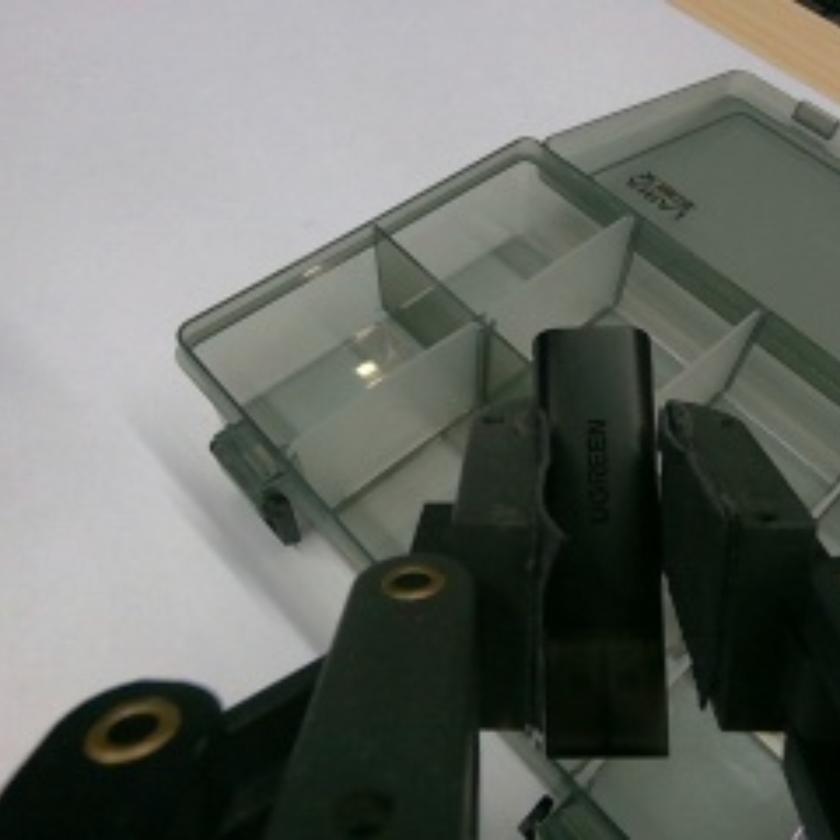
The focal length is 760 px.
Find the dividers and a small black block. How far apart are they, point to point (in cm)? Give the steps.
Dividers: pixel (568, 292), depth ≈ 23.3 cm
Small black block: pixel (600, 526), depth ≈ 8.9 cm
Offset across the image ≈ 5.2 cm
Depth offset = 23.3 − 8.9 = 14.4 cm
Straight-line distance = √(offset across the image² + depth offset²) = √(5.2² + 14.4²) = 15.3 cm
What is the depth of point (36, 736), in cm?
17.7
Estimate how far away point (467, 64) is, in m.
0.339
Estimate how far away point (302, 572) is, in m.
0.205
